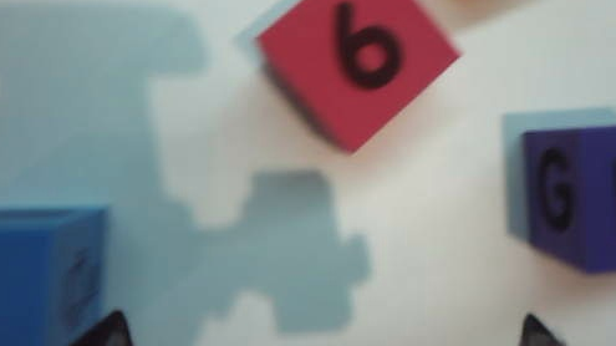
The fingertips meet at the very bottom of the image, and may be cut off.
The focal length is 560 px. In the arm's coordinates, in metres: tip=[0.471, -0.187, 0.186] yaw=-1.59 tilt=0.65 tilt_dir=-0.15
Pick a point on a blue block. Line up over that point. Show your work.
Blue block: pixel (32, 288)
Spot straight below the gripper: (318, 245)
Offset right in the picture ≈ -0.085 m
Offset up in the picture ≈ -0.008 m
Picture right, in the arm's axes = (cos(yaw), sin(yaw)) = (cos(-1.59), sin(-1.59)) = (-0.019, -1.000)
Picture up, in the arm's axes = (-sin(yaw), cos(yaw)) = (1.000, -0.019)
Move = offset right × picture right + offset up × picture up = -0.085 × (-0.019, -1.000) + (-0.008) × (1.000, -0.019) = (-0.006, 0.085) m
New position = tip + move = (0.471, -0.187) + (-0.006, 0.085) = (0.465, -0.102) m
Distance to move = √((-0.006)² + 0.085²) = 0.085 m
Lined up before the move (within 0.02 m)? 0.085 ≥ 0.02, so no
